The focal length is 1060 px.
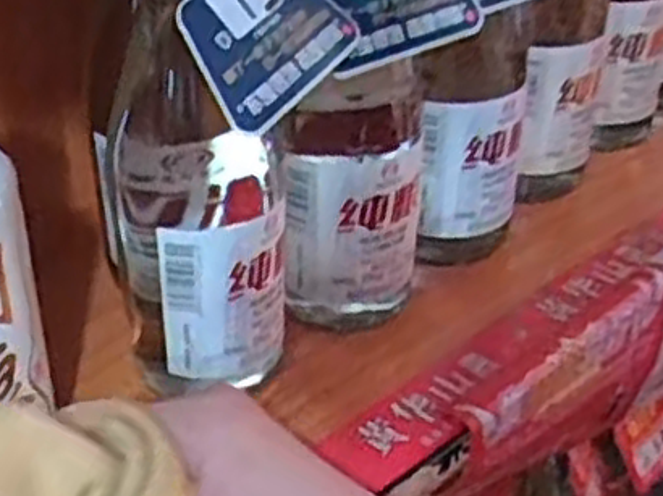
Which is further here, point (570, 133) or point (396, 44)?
point (570, 133)

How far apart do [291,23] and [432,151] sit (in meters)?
0.146

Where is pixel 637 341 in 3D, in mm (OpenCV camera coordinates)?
(151, 47, 566)

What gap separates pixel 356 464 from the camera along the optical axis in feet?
1.470

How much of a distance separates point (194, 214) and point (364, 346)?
10.8cm

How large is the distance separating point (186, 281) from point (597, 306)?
8.64 inches

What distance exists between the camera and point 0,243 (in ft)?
1.208

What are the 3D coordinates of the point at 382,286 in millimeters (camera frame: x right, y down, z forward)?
(23, 18, 512)

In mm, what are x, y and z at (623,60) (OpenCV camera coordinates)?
(167, -110, 651)

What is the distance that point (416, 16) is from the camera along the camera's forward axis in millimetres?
444

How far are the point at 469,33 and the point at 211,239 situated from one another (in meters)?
0.143

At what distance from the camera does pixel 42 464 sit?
29.5cm

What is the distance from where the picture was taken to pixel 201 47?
0.379m

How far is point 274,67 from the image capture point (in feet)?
1.294

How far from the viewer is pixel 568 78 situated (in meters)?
0.589

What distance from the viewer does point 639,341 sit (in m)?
0.566

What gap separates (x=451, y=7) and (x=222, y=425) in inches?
8.23

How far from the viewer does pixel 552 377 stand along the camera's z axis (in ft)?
1.669

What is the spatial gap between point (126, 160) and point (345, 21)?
0.380 ft

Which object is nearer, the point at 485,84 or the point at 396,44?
the point at 396,44
